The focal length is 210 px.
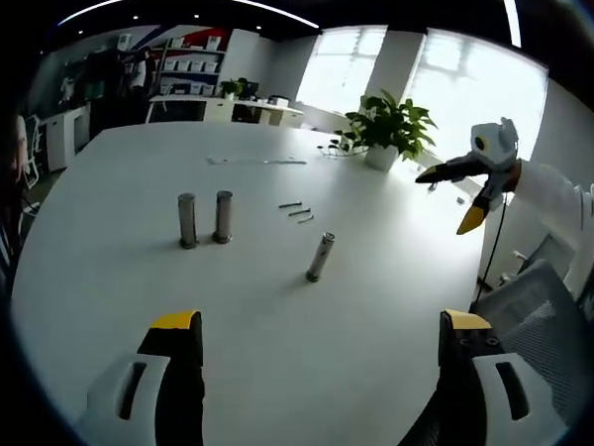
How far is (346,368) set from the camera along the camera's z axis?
0.519 ft

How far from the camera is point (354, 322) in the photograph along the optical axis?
206 millimetres

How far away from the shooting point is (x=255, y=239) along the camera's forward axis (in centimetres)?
28.4

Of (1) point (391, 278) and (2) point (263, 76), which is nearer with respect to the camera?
(1) point (391, 278)

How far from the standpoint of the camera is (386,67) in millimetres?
2154

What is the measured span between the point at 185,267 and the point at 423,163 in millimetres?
2647

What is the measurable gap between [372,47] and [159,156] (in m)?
3.60

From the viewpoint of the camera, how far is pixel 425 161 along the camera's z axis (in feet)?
6.93

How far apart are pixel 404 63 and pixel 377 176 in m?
2.53

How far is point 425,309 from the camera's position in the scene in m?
0.24

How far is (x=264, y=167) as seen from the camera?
51.7cm

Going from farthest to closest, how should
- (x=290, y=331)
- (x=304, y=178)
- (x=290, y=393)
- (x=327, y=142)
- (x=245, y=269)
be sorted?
(x=327, y=142) > (x=304, y=178) > (x=245, y=269) > (x=290, y=331) > (x=290, y=393)

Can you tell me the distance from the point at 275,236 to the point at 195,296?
0.15 meters

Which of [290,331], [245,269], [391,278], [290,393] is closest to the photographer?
[290,393]

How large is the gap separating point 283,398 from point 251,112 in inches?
162.60

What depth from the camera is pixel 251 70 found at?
4.23 meters

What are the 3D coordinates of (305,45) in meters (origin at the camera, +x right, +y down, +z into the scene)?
(0.071, -3.935, 3.420)

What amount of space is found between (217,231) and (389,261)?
10.44 inches

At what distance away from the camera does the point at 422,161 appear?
7.023 feet

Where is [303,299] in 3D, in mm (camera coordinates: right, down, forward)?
(6, 84, 219)

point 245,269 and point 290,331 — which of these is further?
point 245,269

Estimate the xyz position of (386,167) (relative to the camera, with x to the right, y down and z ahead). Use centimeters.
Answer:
(39.4, -24.6, 85.0)

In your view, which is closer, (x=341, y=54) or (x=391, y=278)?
(x=391, y=278)
